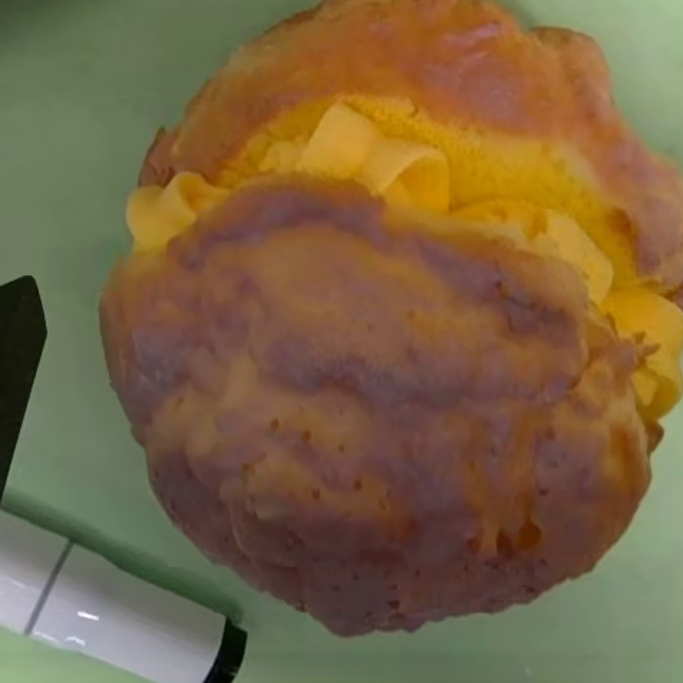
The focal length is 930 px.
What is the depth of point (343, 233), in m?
0.091
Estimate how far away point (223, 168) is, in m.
0.095
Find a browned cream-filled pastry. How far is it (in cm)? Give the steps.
Location: (403, 289)
Edges: (294, 604), (506, 12)
Apparent size = √((506 − 294)² + (604 − 12)²) = 629 px
Real size ≈ 6.6 cm
Depth = focal length × real size ÷ apparent size = 930 × 6.6 ÷ 629 = 9.8 cm
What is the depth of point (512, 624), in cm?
17.0
